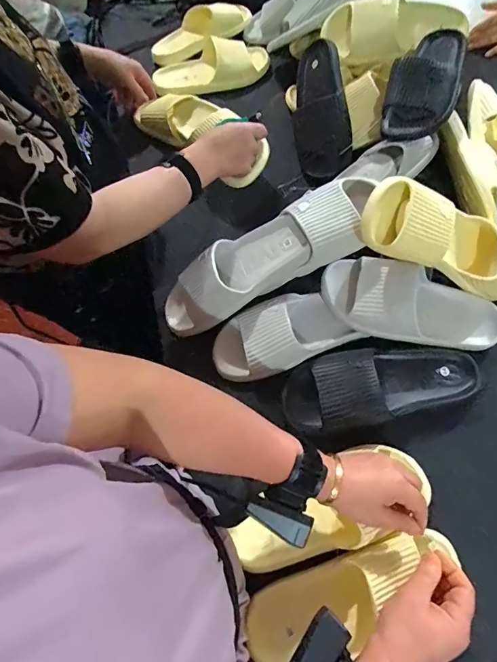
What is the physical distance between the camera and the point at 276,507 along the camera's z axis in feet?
1.37

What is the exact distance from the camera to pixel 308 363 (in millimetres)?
583

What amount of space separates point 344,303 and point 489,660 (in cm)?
45.8

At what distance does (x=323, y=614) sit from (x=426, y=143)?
67.4 cm

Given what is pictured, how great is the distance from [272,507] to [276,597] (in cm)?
14.7

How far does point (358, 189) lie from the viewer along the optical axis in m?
0.57

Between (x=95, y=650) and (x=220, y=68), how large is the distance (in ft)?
3.03

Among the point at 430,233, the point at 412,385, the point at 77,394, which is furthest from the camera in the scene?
the point at 412,385

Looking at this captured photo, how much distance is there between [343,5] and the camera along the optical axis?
2.307 ft

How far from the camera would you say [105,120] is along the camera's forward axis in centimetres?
84.7

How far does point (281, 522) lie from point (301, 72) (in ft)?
2.50

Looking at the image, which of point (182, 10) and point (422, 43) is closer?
point (422, 43)

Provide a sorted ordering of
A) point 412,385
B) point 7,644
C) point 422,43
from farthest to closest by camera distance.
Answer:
point 422,43 > point 412,385 > point 7,644

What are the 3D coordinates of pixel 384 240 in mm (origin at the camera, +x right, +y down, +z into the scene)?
(179, -119, 519)

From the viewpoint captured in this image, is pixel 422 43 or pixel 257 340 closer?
pixel 257 340

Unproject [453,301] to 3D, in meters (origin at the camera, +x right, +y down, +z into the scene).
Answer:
(0.304, -0.044, 0.582)

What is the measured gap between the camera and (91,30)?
1.23m

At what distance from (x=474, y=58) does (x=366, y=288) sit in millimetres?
708

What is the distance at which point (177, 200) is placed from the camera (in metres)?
0.54

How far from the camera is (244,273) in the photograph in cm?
59.3

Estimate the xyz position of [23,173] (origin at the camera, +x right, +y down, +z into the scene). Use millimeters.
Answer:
(-206, -147, 381)

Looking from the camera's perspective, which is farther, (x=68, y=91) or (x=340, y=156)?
(x=340, y=156)

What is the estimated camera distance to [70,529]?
217 mm
